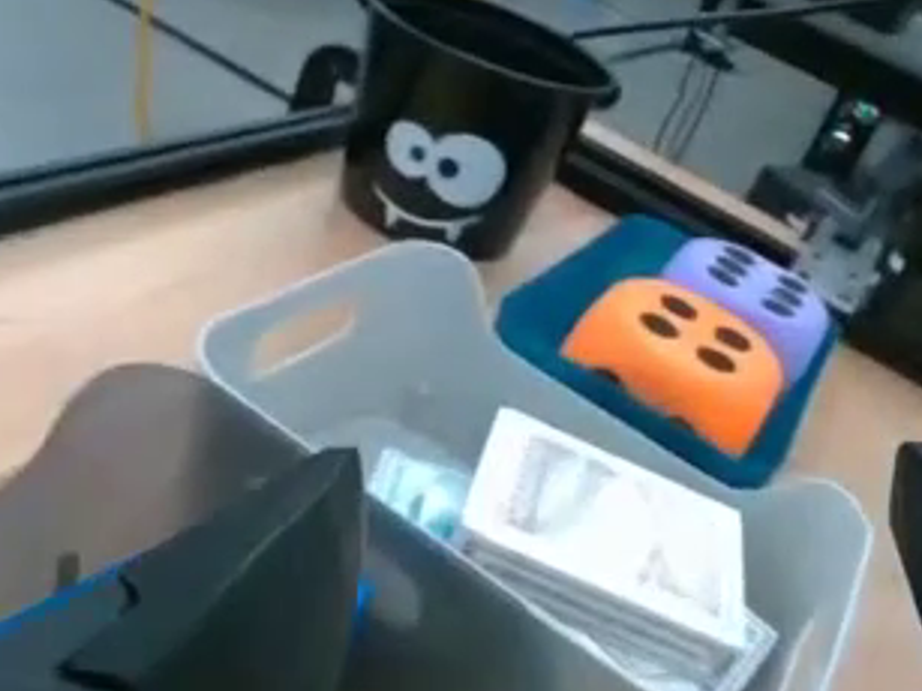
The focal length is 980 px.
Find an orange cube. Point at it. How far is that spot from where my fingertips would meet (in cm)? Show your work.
Where the fingertips would meet: pixel (623, 479), depth ~ 11.0 cm
Orange cube: pixel (656, 337), depth ~ 37.3 cm
Ahead = object depth - fingertip depth = 37.3 - 11.0 = 26.3 cm
Right of the fingertips ~ 3.7 cm
Down from the fingertips ~ -0.8 cm
Distance = sqrt(ahead**2 + right**2 + down**2) = sqrt(26.3**2 + 3.7**2 + (-0.8)**2) = 26.6 cm
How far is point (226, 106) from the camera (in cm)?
260.1
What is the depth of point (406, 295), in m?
0.369
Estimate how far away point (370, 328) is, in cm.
36.2
